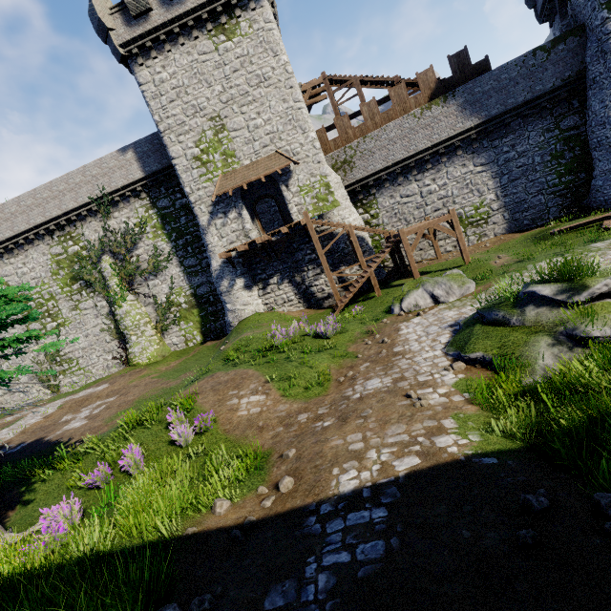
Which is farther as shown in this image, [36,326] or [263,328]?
[36,326]

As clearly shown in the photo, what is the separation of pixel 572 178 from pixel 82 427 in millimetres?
32050

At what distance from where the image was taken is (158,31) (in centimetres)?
1934

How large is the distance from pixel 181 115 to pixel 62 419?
20.8 meters

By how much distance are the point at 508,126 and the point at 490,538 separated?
24.3 metres

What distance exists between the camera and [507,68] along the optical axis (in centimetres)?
1858

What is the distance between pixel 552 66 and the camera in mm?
18016

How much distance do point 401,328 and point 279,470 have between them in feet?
26.5

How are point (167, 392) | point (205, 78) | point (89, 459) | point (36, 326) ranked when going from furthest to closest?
point (36, 326) → point (205, 78) → point (167, 392) → point (89, 459)

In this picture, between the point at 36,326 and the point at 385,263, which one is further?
the point at 36,326

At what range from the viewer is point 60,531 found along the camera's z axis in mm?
5324

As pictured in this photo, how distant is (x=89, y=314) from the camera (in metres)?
26.2

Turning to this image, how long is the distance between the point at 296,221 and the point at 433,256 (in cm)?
1083

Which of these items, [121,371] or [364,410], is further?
[121,371]

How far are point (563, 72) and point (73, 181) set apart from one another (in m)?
34.0

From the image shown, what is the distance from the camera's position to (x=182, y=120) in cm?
2052

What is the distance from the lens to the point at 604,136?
17016 mm

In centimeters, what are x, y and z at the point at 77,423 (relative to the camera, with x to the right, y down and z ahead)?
(-1239, 642, 1662)

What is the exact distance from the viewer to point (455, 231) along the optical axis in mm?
17266

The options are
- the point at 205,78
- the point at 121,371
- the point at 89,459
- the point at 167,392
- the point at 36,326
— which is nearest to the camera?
the point at 89,459

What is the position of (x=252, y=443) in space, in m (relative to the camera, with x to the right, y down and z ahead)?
(-1.24, 3.23, 7.15)

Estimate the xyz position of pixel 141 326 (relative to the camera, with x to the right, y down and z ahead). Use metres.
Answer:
(-13.61, 1.71, 25.39)

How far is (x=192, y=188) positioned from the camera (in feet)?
69.7
